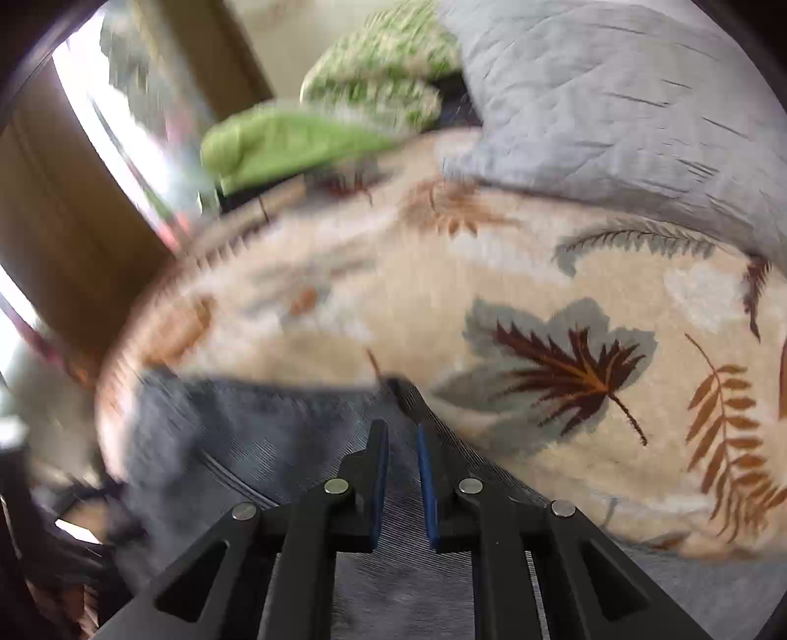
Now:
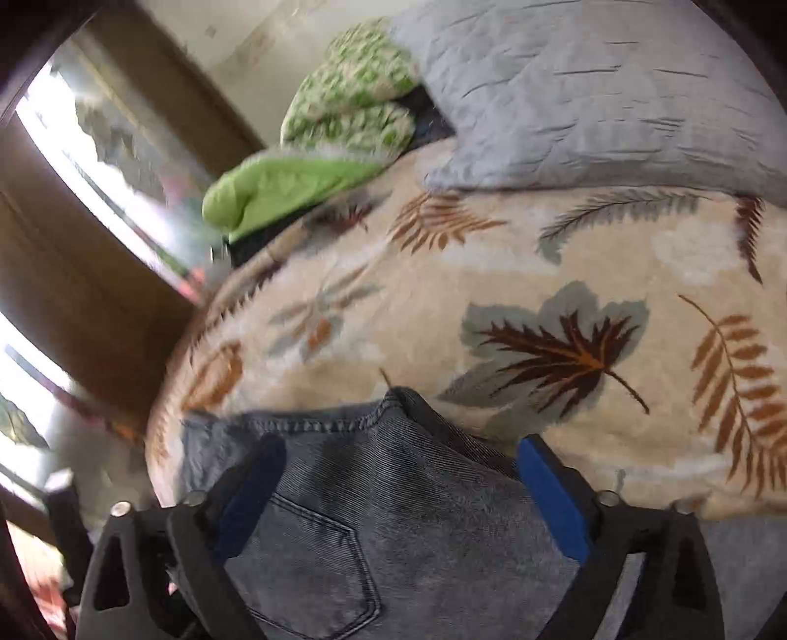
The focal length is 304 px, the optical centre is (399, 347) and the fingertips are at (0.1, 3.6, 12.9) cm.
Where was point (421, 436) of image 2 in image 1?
[412, 435]
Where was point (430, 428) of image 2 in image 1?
[423, 427]
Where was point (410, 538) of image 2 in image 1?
[388, 549]
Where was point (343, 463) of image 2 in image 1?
[315, 451]
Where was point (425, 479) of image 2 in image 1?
[412, 485]
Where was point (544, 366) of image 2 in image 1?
[547, 378]
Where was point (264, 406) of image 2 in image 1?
[230, 371]
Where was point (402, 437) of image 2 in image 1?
[391, 432]
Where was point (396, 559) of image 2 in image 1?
[368, 570]
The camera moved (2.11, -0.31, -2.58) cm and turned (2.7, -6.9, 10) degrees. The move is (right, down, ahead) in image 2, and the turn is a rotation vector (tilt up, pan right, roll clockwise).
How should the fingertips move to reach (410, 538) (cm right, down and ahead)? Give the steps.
In image 1: (388, 549)
Lens distortion: large, but it mostly cancels out here
Corrected for the turn = (388, 549) rotated by (-2.7, 6.9, -10) degrees = (463, 568)
Disparity in x = 463 - 410 = 53 px
Pixels from centre = 463 - 399 = 64 px
Depth = (focal length × move right - pixels from centre × move ahead) / disparity = (304 × 2.11 - 64 × (-2.58)) / 53 = (641.44 - (-165.12)) / 53 = 806.56 / 53 = 15.2 cm
Right of the camera ≈ 0.7 cm
Down from the camera ≈ 11.2 cm
From the fingertips = (right, down, depth) - fingertips = (0.7, 11.2, 15.2) - (0.1, 3.6, 12.9) = (0.6, 7.6, 2.3) cm
Between the fingers? no
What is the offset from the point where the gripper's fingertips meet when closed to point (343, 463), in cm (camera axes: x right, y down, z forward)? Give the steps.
In image 1: (315, 451)
Lens distortion: small
Corrected for the turn = (315, 451) rotated by (-2.7, 6.9, -10) degrees = (372, 475)
Disparity in x = 372 - 343 = 29 px
Pixels from centre = 372 - 399 = -27 px
Depth = (focal length × move right - pixels from centre × move ahead) / disparity = (304 × 2.11 - (-27) × (-2.58)) / 29 = (641.44 - 69.66) / 29 = 571.78 / 29 = 19.7 cm
Right of the camera ≈ -3.9 cm
Down from the camera ≈ 8.0 cm
From the fingertips = (right, down, depth) - fingertips = (-3.9, 8.0, 19.7) - (0.1, 3.6, 12.9) = (-4.0, 4.4, 6.8) cm
Between the fingers? no
